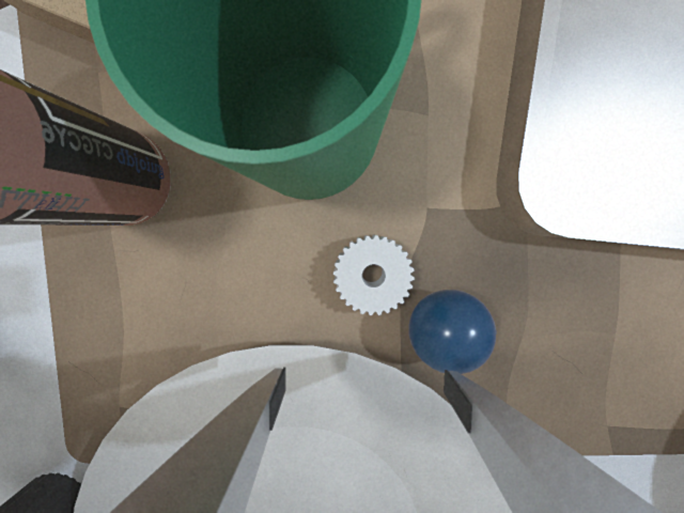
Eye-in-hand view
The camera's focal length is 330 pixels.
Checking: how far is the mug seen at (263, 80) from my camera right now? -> 17.9 cm
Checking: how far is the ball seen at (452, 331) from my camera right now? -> 15.2 cm
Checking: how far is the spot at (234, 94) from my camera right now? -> 16.5 cm
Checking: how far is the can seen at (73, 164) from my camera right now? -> 11.9 cm
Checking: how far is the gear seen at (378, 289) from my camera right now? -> 17.4 cm
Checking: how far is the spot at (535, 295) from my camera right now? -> 19.1 cm
